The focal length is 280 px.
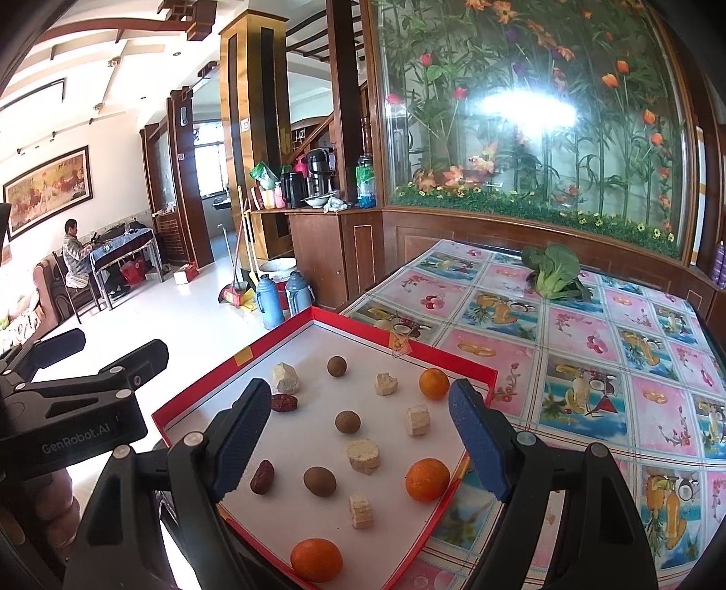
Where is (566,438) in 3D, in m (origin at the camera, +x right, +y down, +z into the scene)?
(0.204, 0.131, 0.198)

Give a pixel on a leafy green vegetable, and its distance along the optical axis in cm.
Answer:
(551,272), 42.1 cm

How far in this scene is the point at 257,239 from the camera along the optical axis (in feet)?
6.643

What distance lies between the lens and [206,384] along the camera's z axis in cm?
26.4

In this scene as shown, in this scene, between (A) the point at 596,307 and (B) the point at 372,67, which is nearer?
(A) the point at 596,307

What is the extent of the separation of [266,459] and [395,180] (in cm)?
152.5

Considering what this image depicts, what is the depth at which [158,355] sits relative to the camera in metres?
0.121

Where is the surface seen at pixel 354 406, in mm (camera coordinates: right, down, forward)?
(-5, 99, 264)

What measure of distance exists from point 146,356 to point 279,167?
2.187 meters

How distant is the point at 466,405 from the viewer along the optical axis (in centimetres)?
9.5

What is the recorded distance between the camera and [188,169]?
8.781 ft

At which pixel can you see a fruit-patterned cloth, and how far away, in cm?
(590, 363), 27.8 cm

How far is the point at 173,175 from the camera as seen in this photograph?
8.797 ft

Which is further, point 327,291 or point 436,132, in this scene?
point 327,291

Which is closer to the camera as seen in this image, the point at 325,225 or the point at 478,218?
the point at 478,218

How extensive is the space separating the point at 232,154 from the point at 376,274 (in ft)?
5.001

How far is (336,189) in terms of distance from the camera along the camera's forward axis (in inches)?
65.72

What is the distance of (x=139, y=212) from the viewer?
3.346 m

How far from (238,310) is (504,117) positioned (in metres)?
2.183

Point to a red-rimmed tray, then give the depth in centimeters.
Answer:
(445,356), 29.5 centimeters
